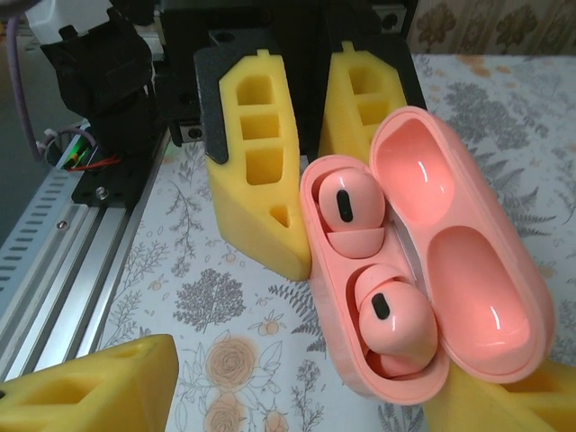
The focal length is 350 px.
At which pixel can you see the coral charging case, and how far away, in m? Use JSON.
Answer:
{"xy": [423, 270], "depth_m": 0.076}

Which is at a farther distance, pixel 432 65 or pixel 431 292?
pixel 432 65

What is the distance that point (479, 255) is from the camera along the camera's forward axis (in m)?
0.069

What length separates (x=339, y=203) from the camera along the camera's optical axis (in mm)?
80

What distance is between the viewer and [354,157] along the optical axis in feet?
0.334

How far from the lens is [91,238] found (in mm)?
358

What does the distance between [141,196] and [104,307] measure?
131 mm

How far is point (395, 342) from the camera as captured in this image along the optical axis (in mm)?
67

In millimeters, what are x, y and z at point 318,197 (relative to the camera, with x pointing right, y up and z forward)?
(7, 5, 88)

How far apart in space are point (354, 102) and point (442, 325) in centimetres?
6.5

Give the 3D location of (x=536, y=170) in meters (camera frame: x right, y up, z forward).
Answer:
(0.293, 0.054, 0.414)

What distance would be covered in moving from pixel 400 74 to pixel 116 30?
317 millimetres

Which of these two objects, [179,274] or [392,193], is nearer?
[392,193]

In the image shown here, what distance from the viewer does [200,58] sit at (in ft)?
0.330

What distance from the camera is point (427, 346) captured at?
6.9 cm

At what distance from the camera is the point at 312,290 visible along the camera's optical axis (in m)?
0.096

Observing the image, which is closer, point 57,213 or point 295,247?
point 295,247

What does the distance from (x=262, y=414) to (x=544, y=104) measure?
1.789 ft
